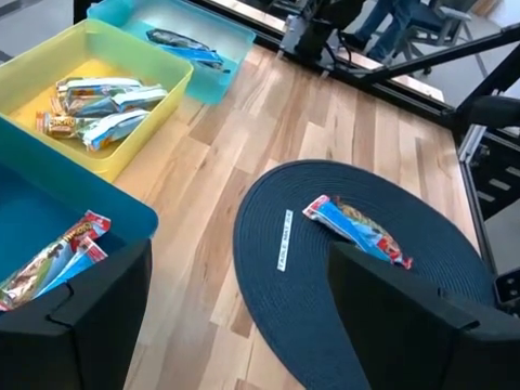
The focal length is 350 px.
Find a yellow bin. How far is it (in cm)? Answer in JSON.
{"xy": [93, 50], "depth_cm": 56.8}
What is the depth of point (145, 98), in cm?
50.3
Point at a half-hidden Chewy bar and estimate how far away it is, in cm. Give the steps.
Pixel: (336, 215)
Opposite edges: (313, 201), (412, 262)
Apparent size = √((412 − 313)² + (262 − 201)²) = 116 px
True size ≈ 15.7 cm
Distance from the camera = focal length × true size ÷ apparent size = 350 × 15.7 ÷ 116 = 47.4 cm
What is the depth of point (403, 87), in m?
0.794
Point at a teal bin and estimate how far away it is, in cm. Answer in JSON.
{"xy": [148, 16], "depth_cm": 69.5}
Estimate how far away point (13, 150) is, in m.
0.388
